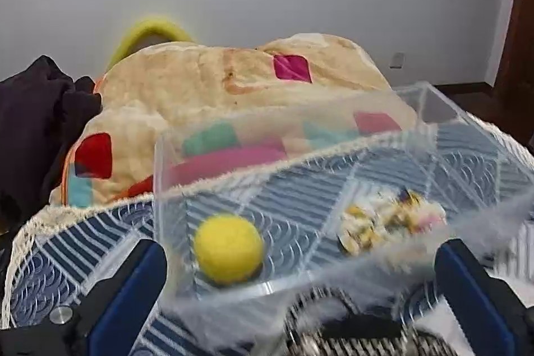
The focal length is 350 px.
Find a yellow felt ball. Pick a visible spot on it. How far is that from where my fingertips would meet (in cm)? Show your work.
Where the fingertips would meet: pixel (300, 238), depth: about 13.1 cm
Yellow felt ball: pixel (228, 248), depth: about 21.7 cm
Forward = object depth - fingertip depth = 21.7 - 13.1 = 8.6 cm
Right of the fingertips: about -4.8 cm
Down from the fingertips: about 3.1 cm
Distance = sqrt(forward^2 + right^2 + down^2) = sqrt(8.6^2 + (-4.8)^2 + 3.1^2) = 10.3 cm
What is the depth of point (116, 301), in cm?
7.3
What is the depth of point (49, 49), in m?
1.164
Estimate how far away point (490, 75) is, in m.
2.201
